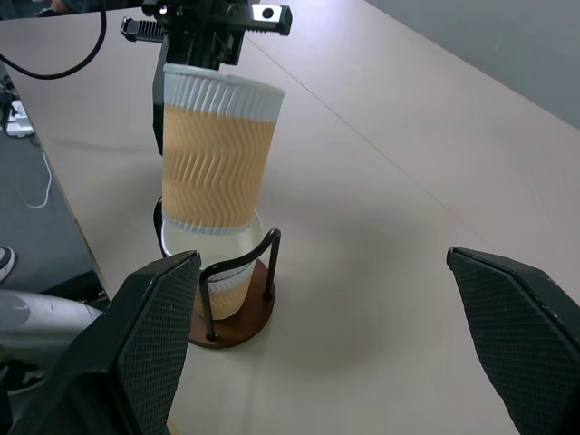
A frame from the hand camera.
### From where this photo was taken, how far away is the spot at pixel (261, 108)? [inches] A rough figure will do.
about 7 in

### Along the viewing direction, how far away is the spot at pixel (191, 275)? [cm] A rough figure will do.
about 10 cm

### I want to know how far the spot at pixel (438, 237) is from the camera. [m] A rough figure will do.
about 0.42 m

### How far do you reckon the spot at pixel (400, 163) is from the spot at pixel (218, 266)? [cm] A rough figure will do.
about 36 cm

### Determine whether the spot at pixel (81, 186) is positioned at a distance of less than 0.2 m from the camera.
nope

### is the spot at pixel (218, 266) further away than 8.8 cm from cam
yep

